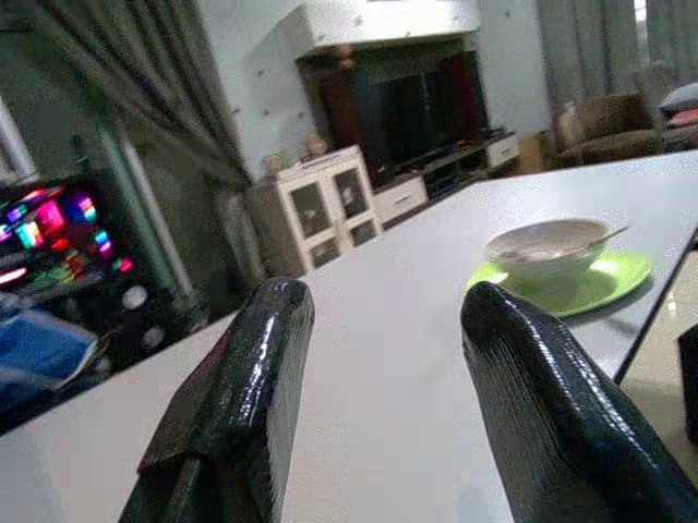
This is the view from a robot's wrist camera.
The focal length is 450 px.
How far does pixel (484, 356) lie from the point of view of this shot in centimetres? 8.7
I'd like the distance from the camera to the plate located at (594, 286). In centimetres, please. 49.2
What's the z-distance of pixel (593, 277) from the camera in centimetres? 51.0
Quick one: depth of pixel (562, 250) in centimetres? 55.1
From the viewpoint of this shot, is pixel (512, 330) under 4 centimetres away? No.
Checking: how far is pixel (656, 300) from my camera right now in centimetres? 45.0
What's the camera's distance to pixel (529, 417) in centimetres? 6.8
